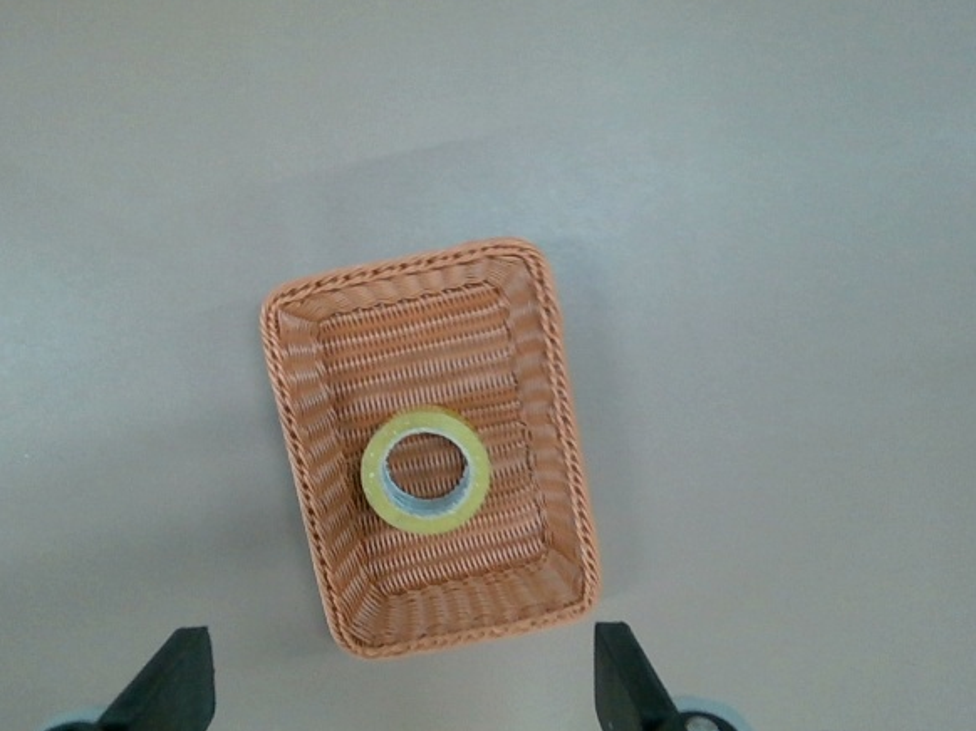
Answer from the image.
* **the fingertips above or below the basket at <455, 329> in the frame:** below
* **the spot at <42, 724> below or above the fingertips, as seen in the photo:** below
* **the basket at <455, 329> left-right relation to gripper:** right
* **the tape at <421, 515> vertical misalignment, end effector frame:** down by 0.091 m
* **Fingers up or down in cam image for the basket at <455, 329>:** up
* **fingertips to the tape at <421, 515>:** 0.419 m
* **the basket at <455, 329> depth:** 0.588 m
